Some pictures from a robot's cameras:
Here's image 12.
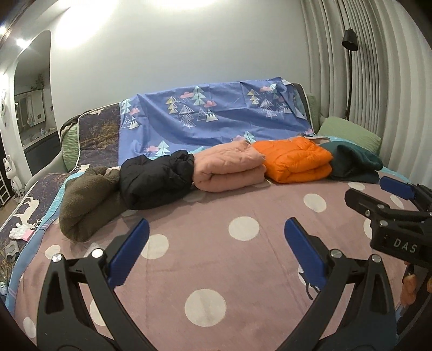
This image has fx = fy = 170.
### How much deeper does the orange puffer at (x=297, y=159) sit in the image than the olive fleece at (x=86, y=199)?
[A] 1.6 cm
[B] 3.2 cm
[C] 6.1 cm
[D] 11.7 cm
D

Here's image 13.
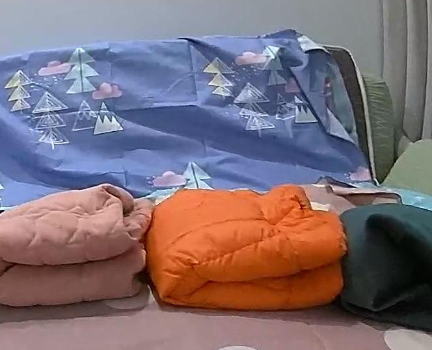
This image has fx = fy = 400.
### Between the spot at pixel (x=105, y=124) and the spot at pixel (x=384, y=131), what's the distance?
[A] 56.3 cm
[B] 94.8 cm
B

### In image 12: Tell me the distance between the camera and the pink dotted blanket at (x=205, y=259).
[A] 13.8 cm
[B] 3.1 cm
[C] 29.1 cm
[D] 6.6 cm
C

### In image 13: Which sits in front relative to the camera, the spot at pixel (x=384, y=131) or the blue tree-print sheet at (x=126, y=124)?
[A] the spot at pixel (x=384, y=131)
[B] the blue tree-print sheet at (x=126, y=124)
B

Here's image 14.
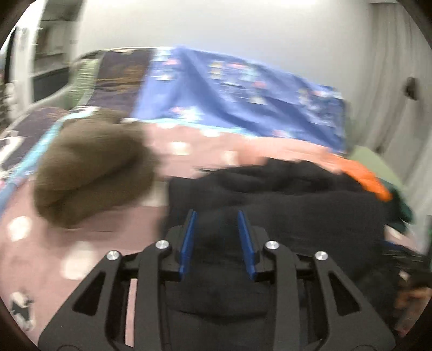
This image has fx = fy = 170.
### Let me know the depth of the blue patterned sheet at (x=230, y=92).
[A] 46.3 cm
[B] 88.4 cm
B

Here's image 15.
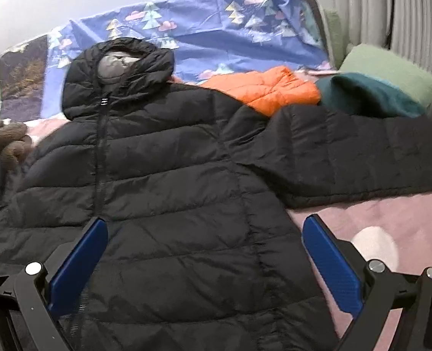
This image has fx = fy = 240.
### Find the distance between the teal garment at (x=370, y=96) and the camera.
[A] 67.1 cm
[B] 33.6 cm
B

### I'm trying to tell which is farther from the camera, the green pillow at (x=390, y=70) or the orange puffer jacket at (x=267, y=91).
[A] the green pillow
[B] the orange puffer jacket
A

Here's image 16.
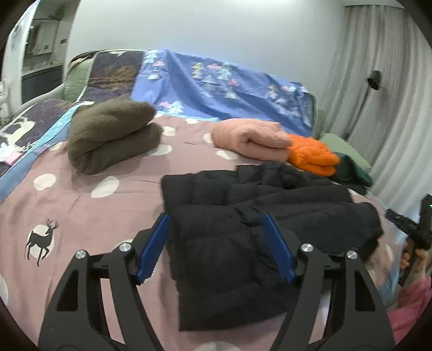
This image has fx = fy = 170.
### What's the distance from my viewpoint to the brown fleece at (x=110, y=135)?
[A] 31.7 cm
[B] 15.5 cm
A

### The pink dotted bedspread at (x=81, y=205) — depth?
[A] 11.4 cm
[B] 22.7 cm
B

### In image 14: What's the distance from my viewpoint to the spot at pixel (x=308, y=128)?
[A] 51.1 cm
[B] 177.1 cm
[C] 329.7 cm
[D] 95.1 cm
D

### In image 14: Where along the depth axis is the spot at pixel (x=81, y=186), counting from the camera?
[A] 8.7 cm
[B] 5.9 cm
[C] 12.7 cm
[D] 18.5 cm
D

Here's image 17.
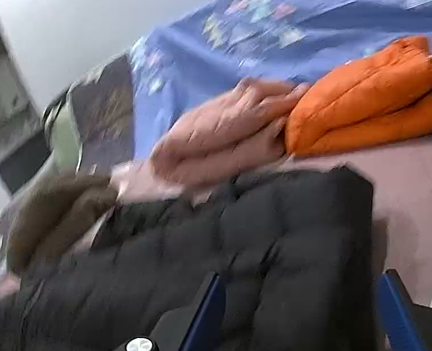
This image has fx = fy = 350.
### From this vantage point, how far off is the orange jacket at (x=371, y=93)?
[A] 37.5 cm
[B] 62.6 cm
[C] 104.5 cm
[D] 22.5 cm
A

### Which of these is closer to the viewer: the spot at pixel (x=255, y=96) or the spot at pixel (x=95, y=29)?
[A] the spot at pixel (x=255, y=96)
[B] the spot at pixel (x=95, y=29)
A

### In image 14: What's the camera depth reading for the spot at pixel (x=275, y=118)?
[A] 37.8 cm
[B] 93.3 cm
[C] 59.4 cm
B

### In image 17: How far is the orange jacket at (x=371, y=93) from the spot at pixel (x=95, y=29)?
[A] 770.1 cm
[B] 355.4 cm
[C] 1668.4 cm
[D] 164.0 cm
D

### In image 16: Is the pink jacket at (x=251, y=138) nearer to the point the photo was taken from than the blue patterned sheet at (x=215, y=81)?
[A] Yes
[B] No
A

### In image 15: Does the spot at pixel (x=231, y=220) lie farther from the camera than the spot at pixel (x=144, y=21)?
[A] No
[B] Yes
A

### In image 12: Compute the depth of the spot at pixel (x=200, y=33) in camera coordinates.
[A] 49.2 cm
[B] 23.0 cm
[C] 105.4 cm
C

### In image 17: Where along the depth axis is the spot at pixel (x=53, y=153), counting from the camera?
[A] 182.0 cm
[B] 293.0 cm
A

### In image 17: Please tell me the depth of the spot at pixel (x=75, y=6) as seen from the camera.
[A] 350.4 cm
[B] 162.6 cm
B

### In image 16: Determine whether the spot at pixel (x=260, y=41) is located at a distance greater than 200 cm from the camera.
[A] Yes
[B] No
B

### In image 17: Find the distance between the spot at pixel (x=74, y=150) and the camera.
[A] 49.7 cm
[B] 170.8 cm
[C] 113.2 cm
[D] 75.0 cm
B

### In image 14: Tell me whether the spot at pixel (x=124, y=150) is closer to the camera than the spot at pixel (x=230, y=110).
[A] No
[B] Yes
B

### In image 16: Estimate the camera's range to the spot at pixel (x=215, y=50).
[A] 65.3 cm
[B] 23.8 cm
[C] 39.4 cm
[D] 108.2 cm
D

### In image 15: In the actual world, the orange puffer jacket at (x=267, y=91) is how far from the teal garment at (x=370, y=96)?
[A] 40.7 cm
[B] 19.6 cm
B

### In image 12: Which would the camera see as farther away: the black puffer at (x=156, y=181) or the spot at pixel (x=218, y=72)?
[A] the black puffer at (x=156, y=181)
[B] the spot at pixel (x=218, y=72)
B

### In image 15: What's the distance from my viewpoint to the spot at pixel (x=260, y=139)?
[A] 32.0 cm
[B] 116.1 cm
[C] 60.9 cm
A

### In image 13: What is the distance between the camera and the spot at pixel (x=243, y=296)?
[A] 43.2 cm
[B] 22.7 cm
A

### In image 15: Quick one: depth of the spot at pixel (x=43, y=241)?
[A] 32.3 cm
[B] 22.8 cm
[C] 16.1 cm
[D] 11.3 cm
B

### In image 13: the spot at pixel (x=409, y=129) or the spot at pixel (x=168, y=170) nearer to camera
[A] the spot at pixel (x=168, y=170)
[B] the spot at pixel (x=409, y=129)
A

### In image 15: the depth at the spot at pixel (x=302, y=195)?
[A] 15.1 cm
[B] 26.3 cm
B

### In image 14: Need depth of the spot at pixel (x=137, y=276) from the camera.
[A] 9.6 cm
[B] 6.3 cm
B

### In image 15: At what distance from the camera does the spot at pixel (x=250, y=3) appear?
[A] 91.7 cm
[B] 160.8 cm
A

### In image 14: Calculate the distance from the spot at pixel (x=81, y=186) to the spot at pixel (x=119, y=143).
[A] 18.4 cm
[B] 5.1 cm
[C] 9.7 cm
C

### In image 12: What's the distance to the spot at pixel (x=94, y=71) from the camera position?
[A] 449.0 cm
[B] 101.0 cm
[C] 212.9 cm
B

